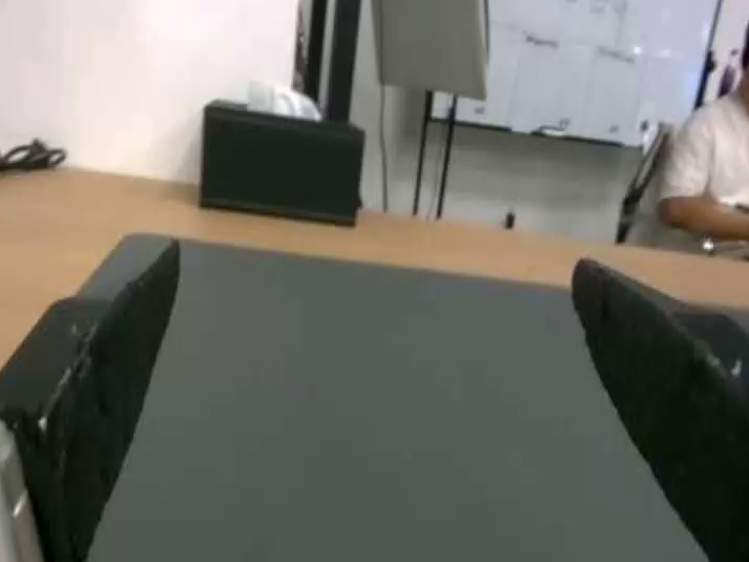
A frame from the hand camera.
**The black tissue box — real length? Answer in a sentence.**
End to end, the black tissue box spans about 19.9 centimetres.

